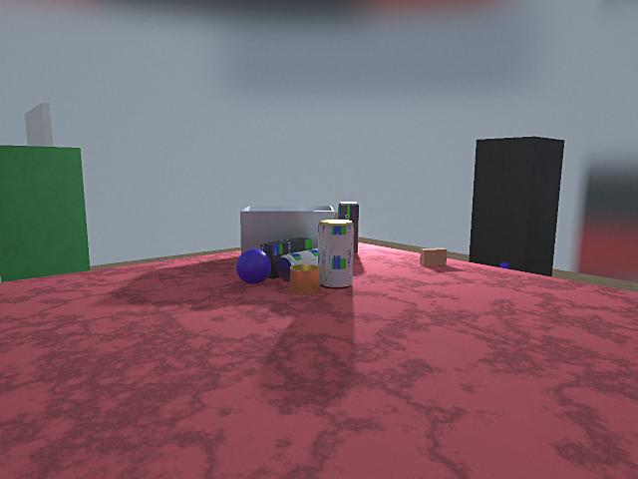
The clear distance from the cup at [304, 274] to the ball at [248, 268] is 2.0 in.
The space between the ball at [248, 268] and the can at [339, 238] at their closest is 3.5 in.
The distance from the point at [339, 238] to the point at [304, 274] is 3.7 in.
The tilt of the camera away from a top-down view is 81 degrees.
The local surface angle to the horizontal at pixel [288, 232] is 90 degrees.
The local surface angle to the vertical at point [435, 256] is 0 degrees.
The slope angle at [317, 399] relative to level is 0 degrees.
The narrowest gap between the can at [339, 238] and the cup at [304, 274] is 0.4 in.
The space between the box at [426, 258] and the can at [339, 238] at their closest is 9.0 in.
